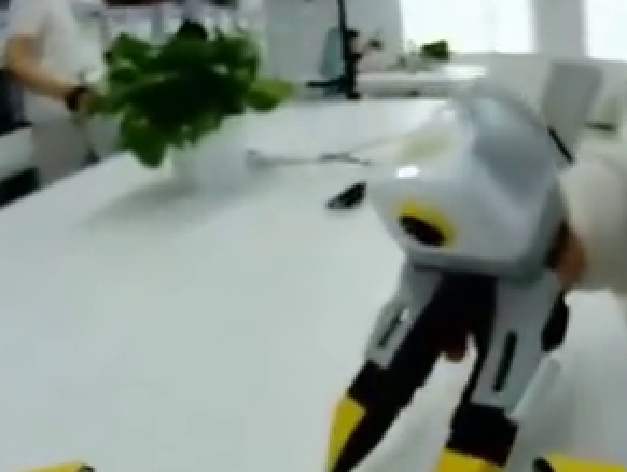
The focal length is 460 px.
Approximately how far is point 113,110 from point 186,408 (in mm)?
558

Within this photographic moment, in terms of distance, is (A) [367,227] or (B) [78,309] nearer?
(B) [78,309]

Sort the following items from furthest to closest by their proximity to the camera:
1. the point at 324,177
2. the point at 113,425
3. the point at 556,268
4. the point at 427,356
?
the point at 324,177 > the point at 113,425 > the point at 427,356 > the point at 556,268

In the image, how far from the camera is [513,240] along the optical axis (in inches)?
6.78

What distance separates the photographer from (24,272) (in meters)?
0.549

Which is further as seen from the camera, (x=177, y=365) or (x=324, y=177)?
(x=324, y=177)

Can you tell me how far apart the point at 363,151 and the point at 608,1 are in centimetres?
444.2

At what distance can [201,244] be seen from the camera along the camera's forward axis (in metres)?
0.575

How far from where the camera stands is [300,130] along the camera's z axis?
4.218ft

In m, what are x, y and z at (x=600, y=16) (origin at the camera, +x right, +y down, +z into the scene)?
(2.883, -2.249, 3.581)

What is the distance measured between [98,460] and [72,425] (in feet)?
0.149

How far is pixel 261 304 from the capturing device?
0.420 meters

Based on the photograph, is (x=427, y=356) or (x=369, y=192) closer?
(x=369, y=192)

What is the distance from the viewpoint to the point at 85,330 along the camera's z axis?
0.401m

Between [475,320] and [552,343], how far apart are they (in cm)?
4.1

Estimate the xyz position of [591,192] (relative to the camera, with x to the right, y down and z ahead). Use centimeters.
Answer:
(14.9, -2.5, 21.4)

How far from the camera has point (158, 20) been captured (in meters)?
2.980

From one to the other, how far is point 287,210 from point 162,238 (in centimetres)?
18.2

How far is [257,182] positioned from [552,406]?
65.1 cm

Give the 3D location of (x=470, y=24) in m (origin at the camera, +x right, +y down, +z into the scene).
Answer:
(1.573, -2.127, 4.067)

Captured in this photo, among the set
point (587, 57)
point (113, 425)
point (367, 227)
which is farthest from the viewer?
point (587, 57)

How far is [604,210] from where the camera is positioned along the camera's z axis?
20.9cm

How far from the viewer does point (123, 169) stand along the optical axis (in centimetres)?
108.8
